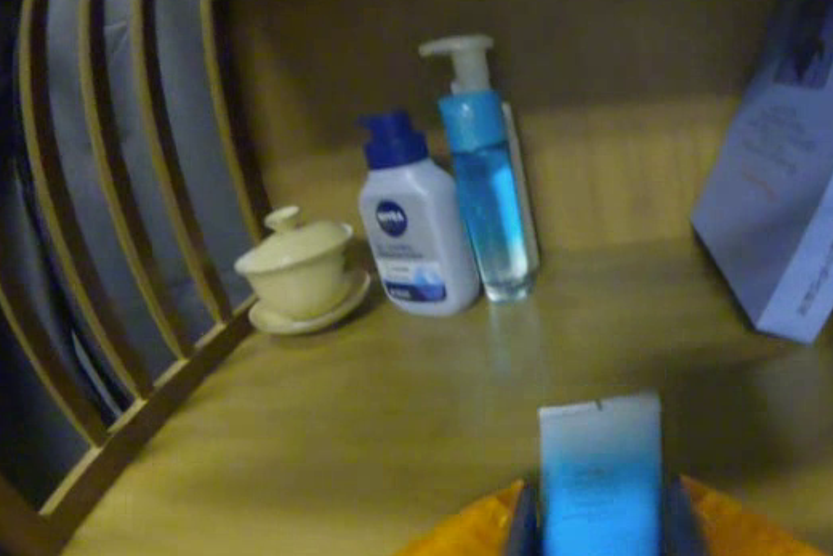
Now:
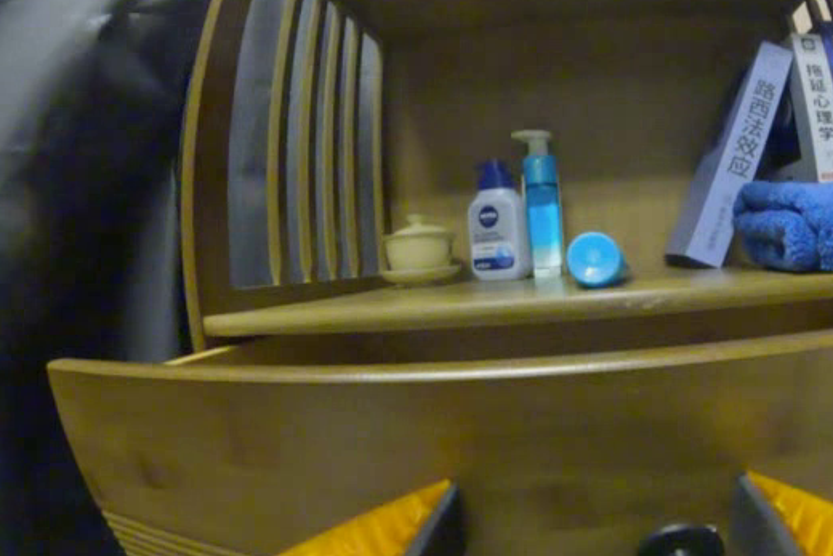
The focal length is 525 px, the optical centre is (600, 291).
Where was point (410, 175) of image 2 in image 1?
[277, 125]
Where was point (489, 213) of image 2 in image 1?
[392, 214]
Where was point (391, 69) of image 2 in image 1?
out of view
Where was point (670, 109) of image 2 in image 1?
out of view
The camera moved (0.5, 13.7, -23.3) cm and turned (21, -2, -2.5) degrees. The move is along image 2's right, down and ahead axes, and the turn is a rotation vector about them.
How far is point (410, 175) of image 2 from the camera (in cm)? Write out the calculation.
Same point in image 1: (277, 125)
Lens distortion: too large to triangulate
Estimated depth: about 59.0 cm
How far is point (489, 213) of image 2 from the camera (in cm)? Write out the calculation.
Same point in image 1: (392, 214)
Lens distortion: too large to triangulate
Estimated depth: about 51.1 cm
